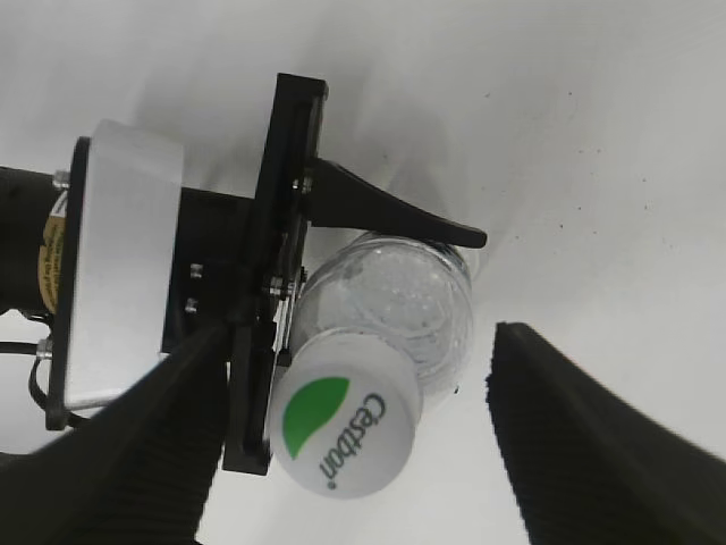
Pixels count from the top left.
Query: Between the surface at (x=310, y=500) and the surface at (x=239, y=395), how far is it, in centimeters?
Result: 12.7 centimeters
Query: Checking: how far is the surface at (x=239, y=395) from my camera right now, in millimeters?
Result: Approximately 222 millimeters.
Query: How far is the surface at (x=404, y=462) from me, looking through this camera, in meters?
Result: That's 0.115 meters.
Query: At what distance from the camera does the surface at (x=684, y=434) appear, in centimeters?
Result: Approximately 26.9 centimeters.
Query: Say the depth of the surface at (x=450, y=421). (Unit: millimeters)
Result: 292 millimeters, roughly.
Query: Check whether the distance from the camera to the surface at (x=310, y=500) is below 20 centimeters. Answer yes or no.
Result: no
